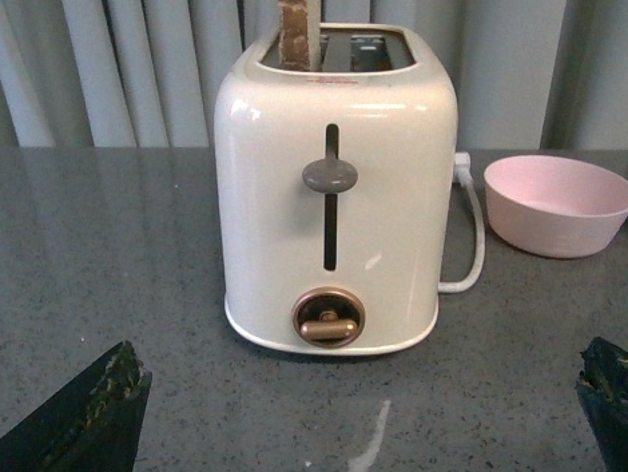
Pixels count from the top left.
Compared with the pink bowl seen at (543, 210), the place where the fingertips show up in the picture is lower.
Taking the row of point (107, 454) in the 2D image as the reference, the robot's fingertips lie above it.
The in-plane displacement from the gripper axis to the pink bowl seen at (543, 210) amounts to 16.7 cm to the right and 11.0 cm down.
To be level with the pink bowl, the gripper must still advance 26.9 cm.
